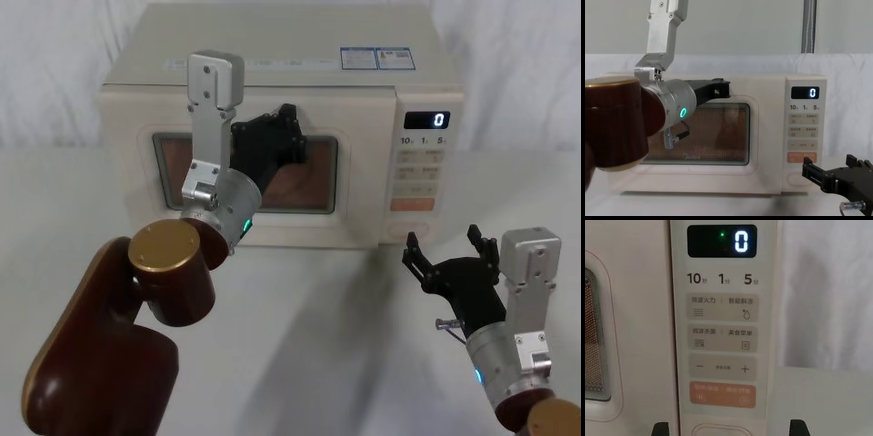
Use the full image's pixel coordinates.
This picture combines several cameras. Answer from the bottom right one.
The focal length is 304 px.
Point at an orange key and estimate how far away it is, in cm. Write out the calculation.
Location: (722, 395)
Opposite edges: (689, 392), (755, 397)
Size in the image = sqrt((755 - 689)^2 + (397 - 392)^2) = 66 px
Real size ≈ 5.9 cm
Distance = focal length * real size / size in the image = 304 * 5.9 / 66 = 27.2 cm
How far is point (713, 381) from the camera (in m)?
0.26
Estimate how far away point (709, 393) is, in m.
0.27
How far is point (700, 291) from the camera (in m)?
0.24
